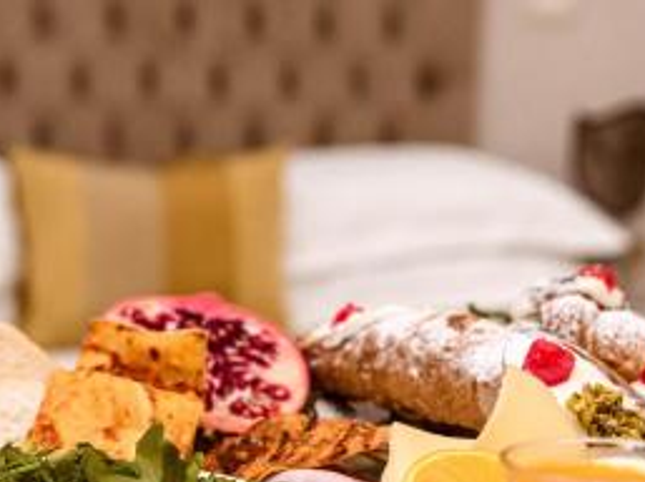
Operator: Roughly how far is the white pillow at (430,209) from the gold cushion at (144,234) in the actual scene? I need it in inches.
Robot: Somewhere around 17.8 in.
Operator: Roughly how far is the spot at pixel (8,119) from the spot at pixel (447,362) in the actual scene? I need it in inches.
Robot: Somewhere around 67.5 in.
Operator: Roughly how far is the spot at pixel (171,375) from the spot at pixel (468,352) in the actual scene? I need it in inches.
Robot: Somewhere around 11.2 in.
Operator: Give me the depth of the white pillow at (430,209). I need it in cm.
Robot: Somewhere near 339.8 cm.
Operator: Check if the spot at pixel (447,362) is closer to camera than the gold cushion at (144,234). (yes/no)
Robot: yes
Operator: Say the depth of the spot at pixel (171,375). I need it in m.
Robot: The spot at pixel (171,375) sits about 2.012 m away.
